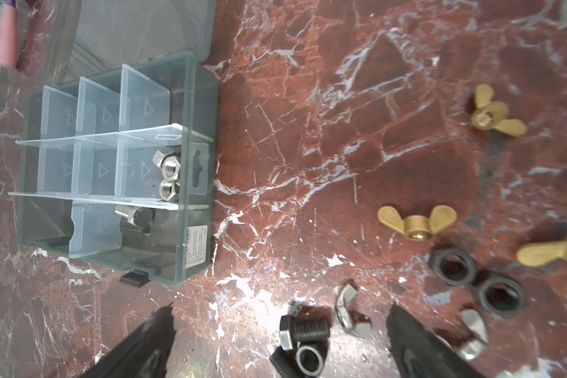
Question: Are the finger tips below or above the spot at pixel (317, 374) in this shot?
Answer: In the shot, the finger tips are above the spot at pixel (317, 374).

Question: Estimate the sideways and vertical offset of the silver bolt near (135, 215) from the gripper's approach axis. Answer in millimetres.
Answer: The in-plane displacement from the gripper axis to the silver bolt near (135, 215) amounts to 160 mm left and 44 mm down.

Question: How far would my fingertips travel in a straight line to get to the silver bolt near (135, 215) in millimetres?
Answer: Measured from the fingertips, the silver bolt near (135, 215) is 225 mm away.

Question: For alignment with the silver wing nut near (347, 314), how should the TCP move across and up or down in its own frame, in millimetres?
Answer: To center the silver wing nut near (347, 314) on the tool axis, the gripper moves 55 mm right and 64 mm down.

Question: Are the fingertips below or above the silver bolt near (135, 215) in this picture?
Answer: In the picture, the fingertips are below the silver bolt near (135, 215).

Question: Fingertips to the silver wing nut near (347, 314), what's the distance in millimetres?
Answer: The distance from the fingertips to the silver wing nut near (347, 314) is 97 mm.

